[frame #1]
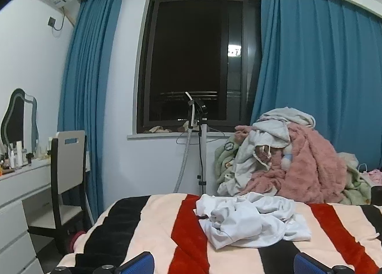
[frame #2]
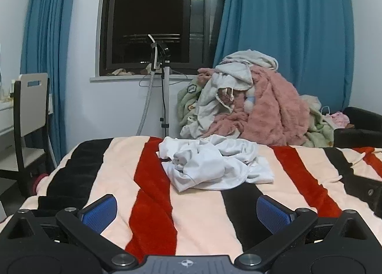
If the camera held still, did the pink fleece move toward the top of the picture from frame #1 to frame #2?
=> yes
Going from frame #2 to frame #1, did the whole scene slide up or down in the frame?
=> down
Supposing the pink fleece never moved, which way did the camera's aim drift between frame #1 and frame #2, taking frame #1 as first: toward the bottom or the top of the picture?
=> the bottom
